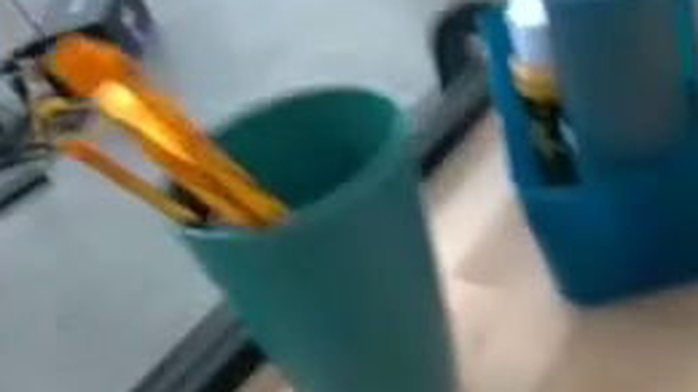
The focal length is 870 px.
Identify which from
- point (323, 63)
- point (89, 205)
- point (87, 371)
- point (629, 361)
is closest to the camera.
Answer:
point (629, 361)

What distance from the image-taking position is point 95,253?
2286 millimetres

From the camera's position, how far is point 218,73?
2.92 m

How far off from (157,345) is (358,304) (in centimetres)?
168.8

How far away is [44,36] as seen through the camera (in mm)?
3126

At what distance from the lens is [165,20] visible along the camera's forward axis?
11.419 ft

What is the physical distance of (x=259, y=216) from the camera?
0.866 ft

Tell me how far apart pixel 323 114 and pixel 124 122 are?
0.228 feet

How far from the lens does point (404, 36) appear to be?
2.72 metres

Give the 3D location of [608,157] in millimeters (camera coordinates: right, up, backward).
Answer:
(99, 15, -324)

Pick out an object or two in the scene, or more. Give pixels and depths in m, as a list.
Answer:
- teal cup (339,256): 0.272 m

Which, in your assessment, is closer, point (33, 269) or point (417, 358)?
point (417, 358)

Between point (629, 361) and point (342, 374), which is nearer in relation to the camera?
point (342, 374)

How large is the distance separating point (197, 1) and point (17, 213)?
128.1cm

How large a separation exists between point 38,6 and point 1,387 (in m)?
2.38

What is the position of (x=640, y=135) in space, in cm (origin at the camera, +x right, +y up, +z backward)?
(10.9, 2.3, -31.6)

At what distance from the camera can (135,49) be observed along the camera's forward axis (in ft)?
10.53

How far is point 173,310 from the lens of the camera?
77.99 inches
